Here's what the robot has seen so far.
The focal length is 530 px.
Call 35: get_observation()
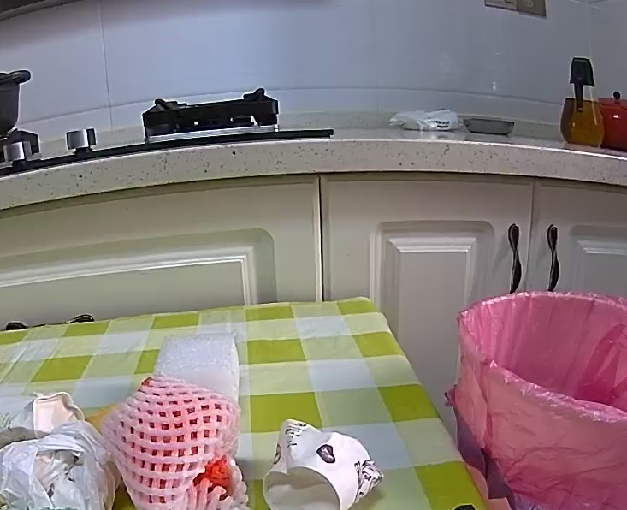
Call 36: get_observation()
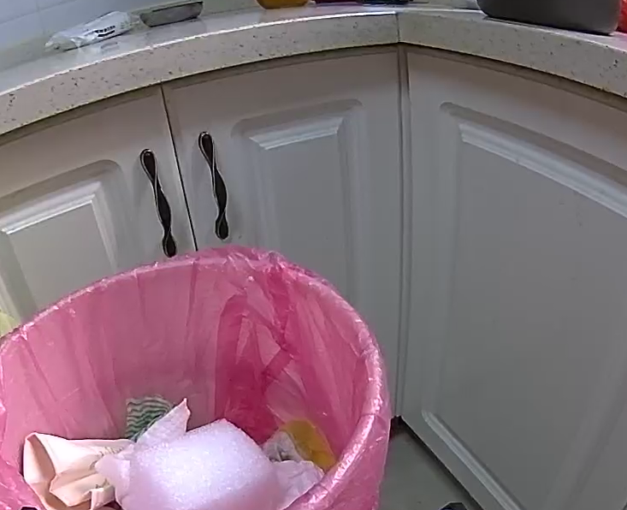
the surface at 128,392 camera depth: 0.37 meters.
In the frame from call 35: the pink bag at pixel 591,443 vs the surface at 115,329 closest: The pink bag at pixel 591,443.
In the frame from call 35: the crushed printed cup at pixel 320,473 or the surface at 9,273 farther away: The surface at 9,273.
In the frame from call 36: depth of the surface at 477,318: 0.67 meters.
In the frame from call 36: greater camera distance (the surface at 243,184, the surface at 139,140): The surface at 243,184.
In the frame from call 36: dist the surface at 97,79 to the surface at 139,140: 0.09 meters.
